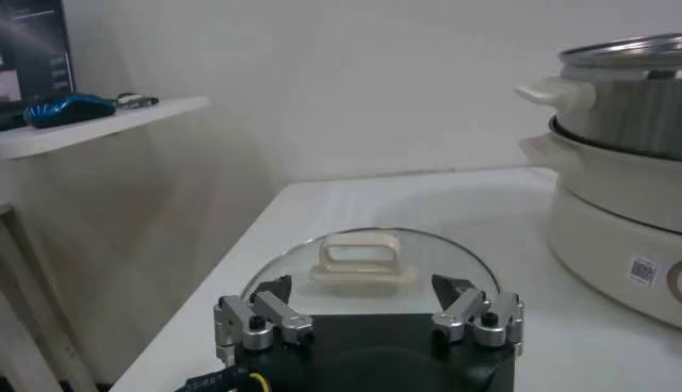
What distance separates the spot at (x=518, y=51) from the camera? Tell me briefly.
609 millimeters, roughly.
I wonder if the spot at (x=38, y=140) is further away from the camera than the spot at (x=494, y=201).
no
How far is the spot at (x=399, y=62) from me, looking through this camera? Tell me briefly.
About 648 millimeters from the camera.
Is the spot at (x=311, y=30) more remote from the camera than the spot at (x=606, y=266)?
yes
How long would a straight line from the spot at (x=399, y=62) to the spot at (x=606, y=266) be? Tell me briefly.
My estimate is 480 millimeters.
